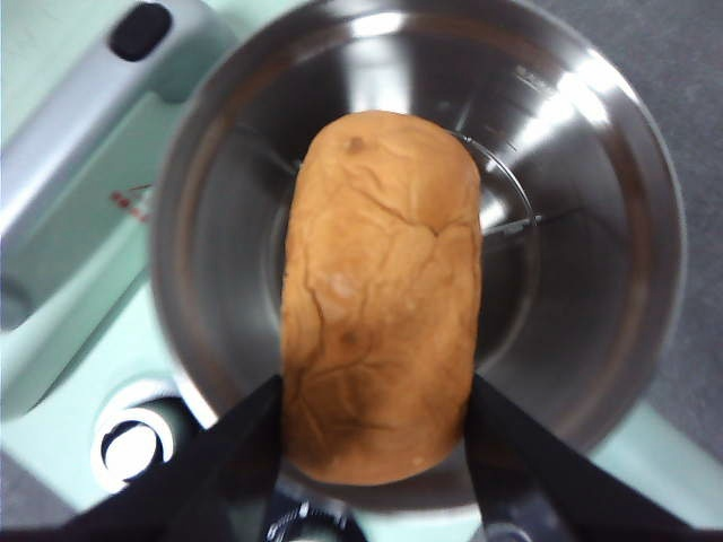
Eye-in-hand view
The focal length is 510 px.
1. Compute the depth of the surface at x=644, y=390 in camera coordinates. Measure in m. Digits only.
0.141
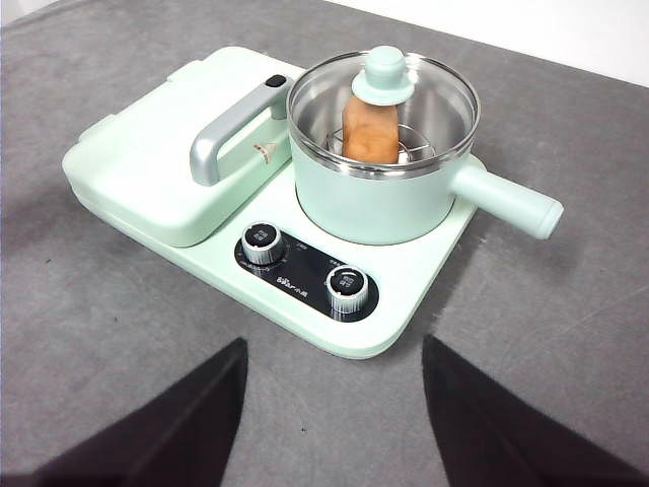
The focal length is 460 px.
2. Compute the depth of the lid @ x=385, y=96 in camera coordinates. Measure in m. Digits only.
0.352
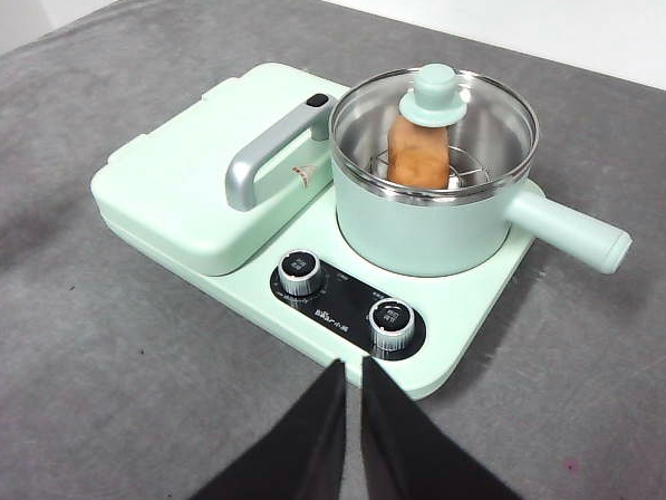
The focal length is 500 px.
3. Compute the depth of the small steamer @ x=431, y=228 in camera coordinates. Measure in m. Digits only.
0.357
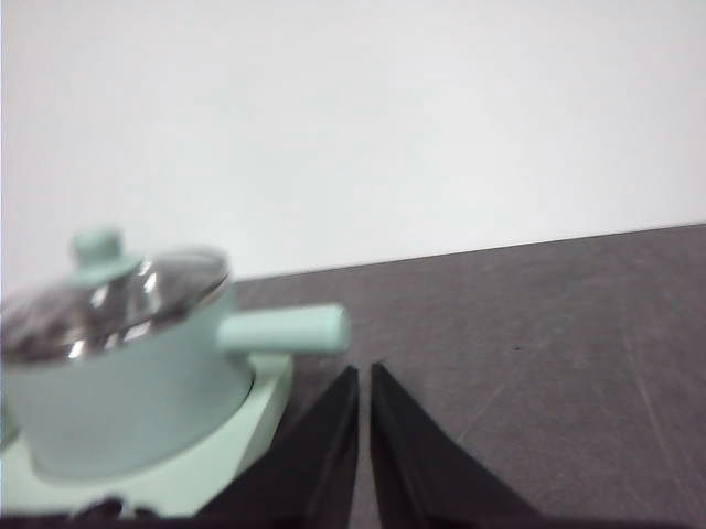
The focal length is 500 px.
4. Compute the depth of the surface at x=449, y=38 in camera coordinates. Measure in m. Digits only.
0.652
